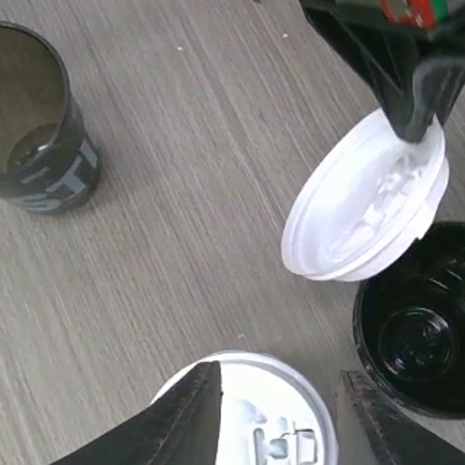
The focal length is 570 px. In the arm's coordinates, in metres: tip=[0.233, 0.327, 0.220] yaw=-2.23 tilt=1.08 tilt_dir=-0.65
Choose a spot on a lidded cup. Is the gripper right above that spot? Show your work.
Lidded cup: pixel (244, 455)
Where the gripper would land: (282, 405)
Gap right in the image ≈ -0.017 m
Gap up in the image ≈ -0.021 m
Image right, in the arm's axes = (cos(yaw), sin(yaw)) = (cos(-2.23), sin(-2.23)) = (-0.612, -0.790)
Image up, in the arm's axes = (-sin(yaw), cos(yaw)) = (0.790, -0.612)
Move = gap right * image right + gap up * image up = -0.017 * (-0.612, -0.790) + (-0.021) * (0.790, -0.612) = (-0.006, 0.026) m
Goal = tip + move = (0.233, 0.327) + (-0.006, 0.026) = (0.227, 0.353) m
Length of the move = sqrt((-0.006)^2 + 0.026^2) = 0.027 m
Lined up (within 0.02 m)? 0.027 >= 0.02, so no
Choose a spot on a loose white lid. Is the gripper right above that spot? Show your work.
Loose white lid: pixel (371, 202)
Where the gripper would land: (282, 405)
Gap right in the image ≈ 0.038 m
Gap up in the image ≈ 0.090 m
Image right, in the arm's axes = (cos(yaw), sin(yaw)) = (cos(-2.23), sin(-2.23)) = (-0.612, -0.790)
Image up, in the arm's axes = (-sin(yaw), cos(yaw)) = (0.790, -0.612)
Move = gap right * image right + gap up * image up = 0.038 * (-0.612, -0.790) + 0.090 * (0.790, -0.612) = (0.048, -0.085) m
Goal = tip + move = (0.233, 0.327) + (0.048, -0.085) = (0.281, 0.242) m
Length of the move = sqrt(0.048^2 + (-0.085)^2) = 0.098 m
Lined up (within 0.02 m)? 0.098 >= 0.02, so no
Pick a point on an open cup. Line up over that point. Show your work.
Open cup: pixel (455, 321)
Where the gripper would land: (282, 405)
Gap right in the image ≈ 0.098 m
Gap up in the image ≈ 0.053 m
Image right, in the arm's axes = (cos(yaw), sin(yaw)) = (cos(-2.23), sin(-2.23)) = (-0.612, -0.790)
Image up, in the arm's axes = (-sin(yaw), cos(yaw)) = (0.790, -0.612)
Move = gap right * image right + gap up * image up = 0.098 * (-0.612, -0.790) + 0.053 * (0.790, -0.612) = (-0.018, -0.110) m
Goal = tip + move = (0.233, 0.327) + (-0.018, -0.110) = (0.215, 0.217) m
Length of the move = sqrt((-0.018)^2 + (-0.110)^2) = 0.111 m
Lined up already (within 0.02 m)? 0.111 >= 0.02, so no
